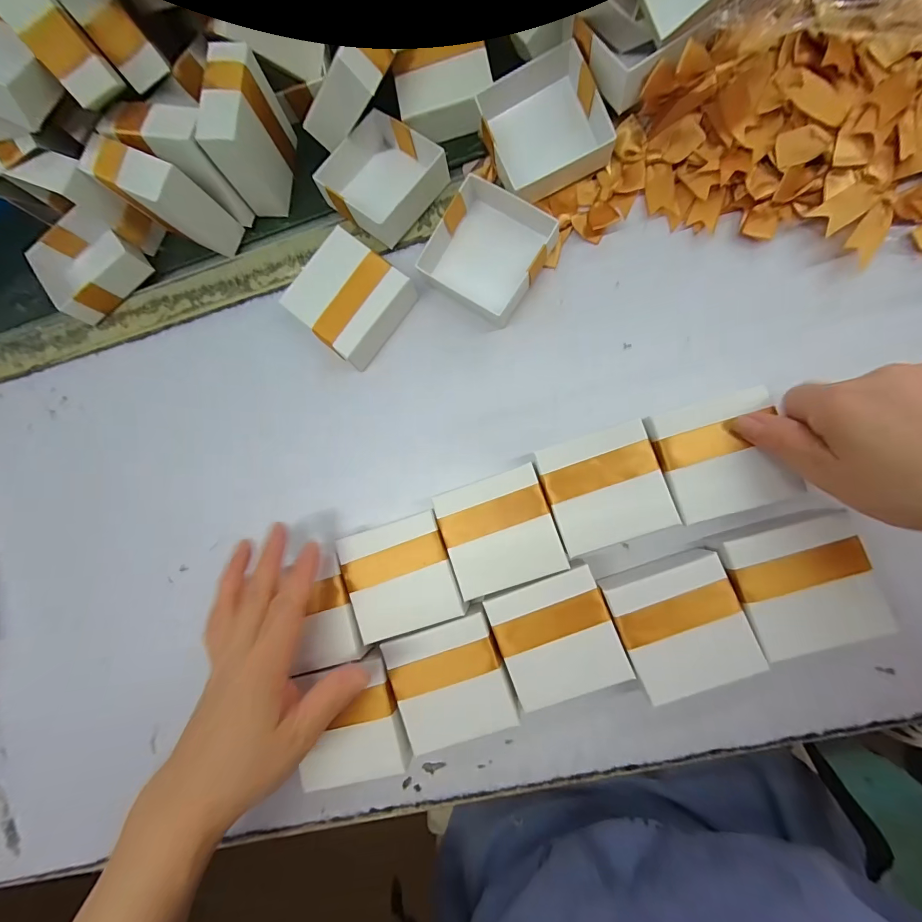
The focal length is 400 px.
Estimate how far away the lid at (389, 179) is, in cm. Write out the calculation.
Opposite edges: (417, 132), (344, 218)
Actual size ≈ 8.3 cm
Size in the image = √((417 - 344)² + (218 - 132)²) = 113 px
Depth = focal length · actual size / size in the image = 400 · 8.3 / 113 = 29.4 cm
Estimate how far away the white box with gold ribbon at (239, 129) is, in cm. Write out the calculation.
Opposite edges: (206, 58), (288, 215)
Actual size ≈ 12.8 cm
Size in the image = √((288 - 206)² + (215 - 58)²) = 177 px
Depth = focal length · actual size / size in the image = 400 · 12.8 / 177 = 28.9 cm
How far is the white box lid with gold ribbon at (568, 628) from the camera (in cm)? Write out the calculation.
Opposite edges: (535, 582), (578, 696)
Actual size ≈ 7.8 cm
Size in the image = √((578 - 535)² + (696 - 582)²) = 122 px
Depth = focal length · actual size / size in the image = 400 · 7.8 / 122 = 25.6 cm
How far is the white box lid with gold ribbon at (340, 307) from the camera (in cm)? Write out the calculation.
Opposite edges: (307, 262), (395, 330)
Actual size ≈ 8.0 cm
Size in the image = √((395 - 307)² + (330 - 262)²) = 111 px
Depth = focal length · actual size / size in the image = 400 · 8.0 / 111 = 28.8 cm
